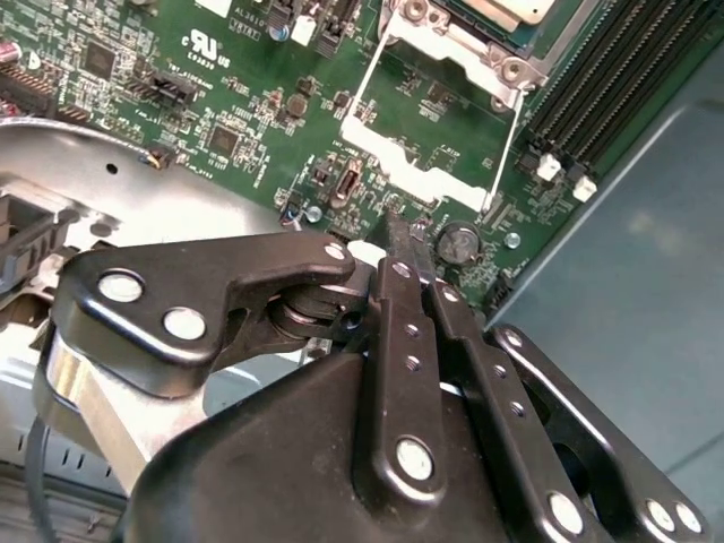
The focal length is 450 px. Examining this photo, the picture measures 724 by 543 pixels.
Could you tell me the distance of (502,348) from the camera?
0.112 metres

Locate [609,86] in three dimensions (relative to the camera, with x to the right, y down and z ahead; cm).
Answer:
(10.5, -7.7, 18.7)

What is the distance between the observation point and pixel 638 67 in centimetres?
18.2

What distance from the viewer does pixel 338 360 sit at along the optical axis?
0.084 metres

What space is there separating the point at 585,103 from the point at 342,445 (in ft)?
0.606

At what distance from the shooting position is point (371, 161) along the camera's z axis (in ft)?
0.682

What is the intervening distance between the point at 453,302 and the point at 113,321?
0.085m

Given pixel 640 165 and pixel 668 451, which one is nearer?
pixel 668 451

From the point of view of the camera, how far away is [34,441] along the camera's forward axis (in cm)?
15.4

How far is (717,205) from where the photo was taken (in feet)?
0.498

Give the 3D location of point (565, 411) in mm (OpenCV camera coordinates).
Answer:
(47, 32, 101)

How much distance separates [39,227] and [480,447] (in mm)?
173

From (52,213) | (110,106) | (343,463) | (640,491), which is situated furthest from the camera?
(110,106)

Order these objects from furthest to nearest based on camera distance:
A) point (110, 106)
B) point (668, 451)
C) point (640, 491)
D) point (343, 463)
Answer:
1. point (110, 106)
2. point (668, 451)
3. point (640, 491)
4. point (343, 463)

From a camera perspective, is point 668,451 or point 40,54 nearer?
point 668,451

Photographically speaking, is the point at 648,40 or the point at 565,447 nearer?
the point at 565,447

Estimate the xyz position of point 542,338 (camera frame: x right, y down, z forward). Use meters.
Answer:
(0.083, 0.032, 0.205)

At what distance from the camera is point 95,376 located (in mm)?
67

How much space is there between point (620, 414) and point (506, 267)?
3.93 inches

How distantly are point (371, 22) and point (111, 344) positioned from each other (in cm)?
16.3

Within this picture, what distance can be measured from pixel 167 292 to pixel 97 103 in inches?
6.62

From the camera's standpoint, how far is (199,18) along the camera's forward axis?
0.179 metres

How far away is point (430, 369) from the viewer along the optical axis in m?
0.083
